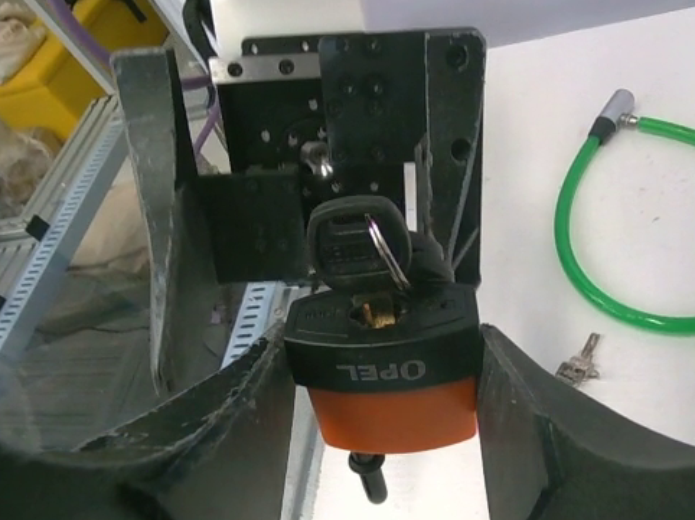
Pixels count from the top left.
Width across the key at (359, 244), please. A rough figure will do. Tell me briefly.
2 cm wide.
